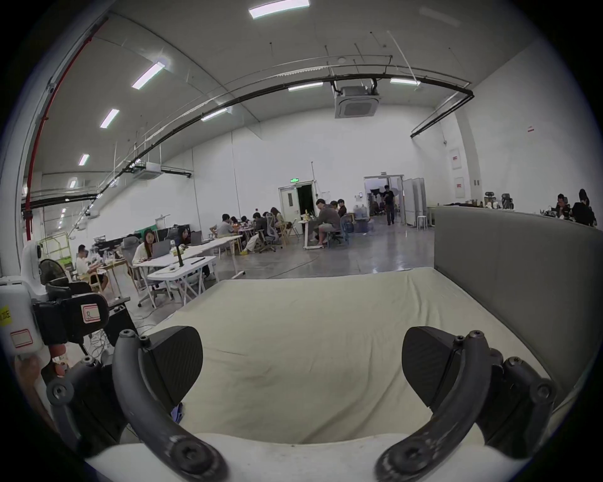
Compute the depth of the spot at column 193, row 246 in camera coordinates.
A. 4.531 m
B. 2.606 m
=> B. 2.606 m
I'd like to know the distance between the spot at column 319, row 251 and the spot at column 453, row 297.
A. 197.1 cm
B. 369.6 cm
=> B. 369.6 cm
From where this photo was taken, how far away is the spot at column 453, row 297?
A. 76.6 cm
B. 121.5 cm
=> A. 76.6 cm
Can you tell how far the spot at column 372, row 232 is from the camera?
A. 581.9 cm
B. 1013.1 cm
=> A. 581.9 cm
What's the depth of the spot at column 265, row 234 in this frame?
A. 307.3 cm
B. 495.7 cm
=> B. 495.7 cm
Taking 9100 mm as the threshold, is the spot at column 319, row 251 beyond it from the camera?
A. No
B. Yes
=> A. No
